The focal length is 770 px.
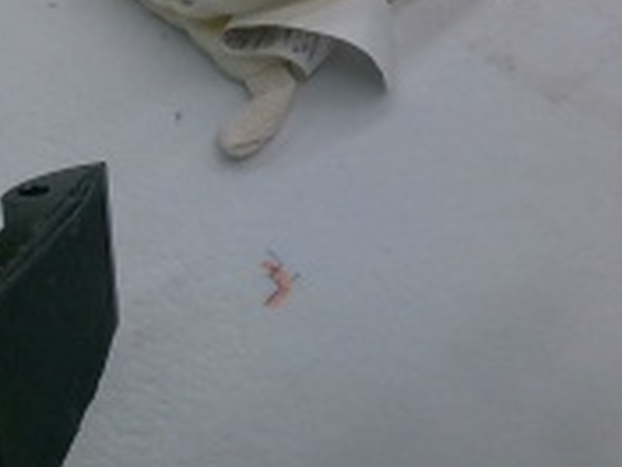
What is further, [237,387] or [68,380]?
[237,387]

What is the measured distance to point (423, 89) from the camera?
0.20 meters

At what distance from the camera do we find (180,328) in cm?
15.5

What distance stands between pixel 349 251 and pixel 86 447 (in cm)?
6.6

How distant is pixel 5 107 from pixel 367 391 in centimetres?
11.5

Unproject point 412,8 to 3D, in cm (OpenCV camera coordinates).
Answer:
(3.0, -6.6, 21.9)

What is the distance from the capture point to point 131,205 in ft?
0.57

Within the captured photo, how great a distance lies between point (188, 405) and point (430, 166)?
8.0 centimetres

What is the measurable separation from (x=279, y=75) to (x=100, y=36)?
54 mm

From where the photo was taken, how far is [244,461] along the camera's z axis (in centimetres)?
14.1

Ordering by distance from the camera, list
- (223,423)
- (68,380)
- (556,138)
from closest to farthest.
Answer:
(68,380)
(223,423)
(556,138)

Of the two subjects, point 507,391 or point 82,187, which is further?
point 507,391

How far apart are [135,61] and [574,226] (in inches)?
4.69

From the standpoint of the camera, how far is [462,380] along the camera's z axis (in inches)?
5.98

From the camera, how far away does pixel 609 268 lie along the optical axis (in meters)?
0.17

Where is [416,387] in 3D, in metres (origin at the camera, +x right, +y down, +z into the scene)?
(0.020, 0.030, 0.150)

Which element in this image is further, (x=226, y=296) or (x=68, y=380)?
(x=226, y=296)

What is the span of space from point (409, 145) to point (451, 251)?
3.2cm

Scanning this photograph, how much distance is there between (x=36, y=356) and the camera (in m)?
0.08

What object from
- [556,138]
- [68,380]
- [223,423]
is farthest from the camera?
[556,138]

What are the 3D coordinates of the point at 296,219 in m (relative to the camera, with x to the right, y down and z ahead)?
(-0.003, -0.003, 0.173)

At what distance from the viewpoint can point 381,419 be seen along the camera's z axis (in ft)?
0.48

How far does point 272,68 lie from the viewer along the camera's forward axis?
192mm
